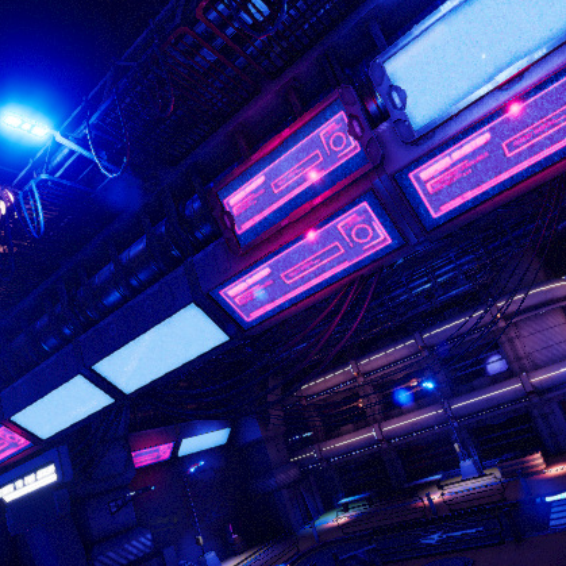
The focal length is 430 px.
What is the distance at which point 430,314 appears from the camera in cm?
2781

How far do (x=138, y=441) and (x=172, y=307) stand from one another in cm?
1640

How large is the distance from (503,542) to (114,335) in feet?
45.4

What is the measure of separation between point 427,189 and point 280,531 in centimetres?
2592

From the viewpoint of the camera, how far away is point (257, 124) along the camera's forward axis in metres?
10.5

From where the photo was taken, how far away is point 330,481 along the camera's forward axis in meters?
29.9

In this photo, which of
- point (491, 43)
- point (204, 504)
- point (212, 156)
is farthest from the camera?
point (204, 504)

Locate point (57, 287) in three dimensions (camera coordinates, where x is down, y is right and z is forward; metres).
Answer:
(0.24, -6.72, 13.80)

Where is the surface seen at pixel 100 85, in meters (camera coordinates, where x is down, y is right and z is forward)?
(-8.73, -8.13, 21.84)

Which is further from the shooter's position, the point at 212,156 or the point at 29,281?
the point at 29,281

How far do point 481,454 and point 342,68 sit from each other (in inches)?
942

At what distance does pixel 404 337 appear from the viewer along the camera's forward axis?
28377 mm

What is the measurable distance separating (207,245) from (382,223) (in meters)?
4.64

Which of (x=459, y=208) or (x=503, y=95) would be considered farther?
(x=459, y=208)

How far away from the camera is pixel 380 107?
871 centimetres

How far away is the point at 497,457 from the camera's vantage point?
24062mm

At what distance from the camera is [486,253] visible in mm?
18723

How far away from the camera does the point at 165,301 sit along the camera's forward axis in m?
11.2

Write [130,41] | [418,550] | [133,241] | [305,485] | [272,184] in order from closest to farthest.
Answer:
[272,184] → [133,241] → [418,550] → [305,485] → [130,41]

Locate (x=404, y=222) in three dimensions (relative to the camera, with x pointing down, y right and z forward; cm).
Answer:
(-114, 241, 847)

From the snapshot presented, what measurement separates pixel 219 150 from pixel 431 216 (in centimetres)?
525

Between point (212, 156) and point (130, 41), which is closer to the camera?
point (212, 156)

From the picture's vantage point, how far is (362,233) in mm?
8877
